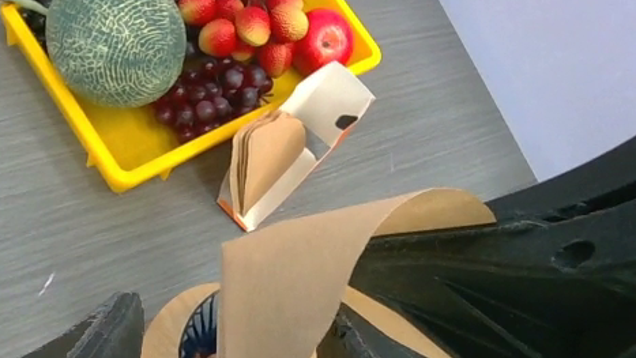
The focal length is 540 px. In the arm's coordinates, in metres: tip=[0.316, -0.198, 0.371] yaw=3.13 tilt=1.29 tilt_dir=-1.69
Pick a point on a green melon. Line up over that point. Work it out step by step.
Green melon: pixel (115, 34)
Where the gripper would land: (227, 306)
Offset right in the picture ≈ -0.024 m
Offset up in the picture ≈ 0.272 m
Picture right, in the arm's axes = (cos(yaw), sin(yaw)) = (cos(3.13), sin(3.13)) = (-1.000, 0.012)
Picture up, in the arm's axes = (-sin(yaw), cos(yaw)) = (-0.012, -1.000)
Move = offset right × picture right + offset up × picture up = -0.024 × (-1.000, 0.012) + 0.272 × (-0.012, -1.000) = (0.021, -0.272) m
Goal = tip + move = (0.316, -0.198) + (0.021, -0.272) = (0.337, -0.470) m
Distance to move = √(0.021² + (-0.272)²) = 0.273 m
Lined up before the move (within 0.02 m)? 0.273 ≥ 0.02, so no
